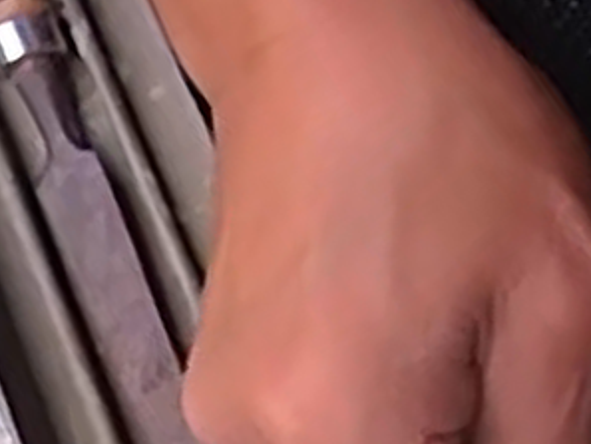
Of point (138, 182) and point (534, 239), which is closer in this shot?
point (534, 239)

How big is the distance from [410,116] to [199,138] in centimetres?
10.3

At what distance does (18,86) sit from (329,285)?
0.131m

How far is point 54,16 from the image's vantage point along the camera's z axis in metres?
0.332

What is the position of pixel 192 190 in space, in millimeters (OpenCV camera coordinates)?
(-24, -7, 333)

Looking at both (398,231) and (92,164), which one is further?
(92,164)

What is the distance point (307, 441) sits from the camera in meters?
0.223

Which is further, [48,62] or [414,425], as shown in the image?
[48,62]

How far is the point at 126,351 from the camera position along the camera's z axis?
32.1 centimetres

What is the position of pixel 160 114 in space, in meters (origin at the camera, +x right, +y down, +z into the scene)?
(-0.032, -0.026, 0.338)

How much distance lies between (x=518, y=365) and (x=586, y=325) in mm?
13

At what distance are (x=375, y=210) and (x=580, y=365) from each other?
0.141 feet

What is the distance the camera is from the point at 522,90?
24.7cm

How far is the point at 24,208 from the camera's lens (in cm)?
32.3

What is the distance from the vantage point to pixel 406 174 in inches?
9.25

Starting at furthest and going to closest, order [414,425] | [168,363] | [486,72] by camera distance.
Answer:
[168,363] > [486,72] > [414,425]

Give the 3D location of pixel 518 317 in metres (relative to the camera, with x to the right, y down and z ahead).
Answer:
(0.036, 0.016, 0.234)

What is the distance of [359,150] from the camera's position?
23.9 cm

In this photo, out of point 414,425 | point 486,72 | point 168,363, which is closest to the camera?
point 414,425

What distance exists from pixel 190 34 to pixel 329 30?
0.038 metres

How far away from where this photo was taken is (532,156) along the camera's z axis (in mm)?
241

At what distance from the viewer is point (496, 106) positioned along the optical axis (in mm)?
244

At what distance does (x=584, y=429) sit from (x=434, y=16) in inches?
2.96
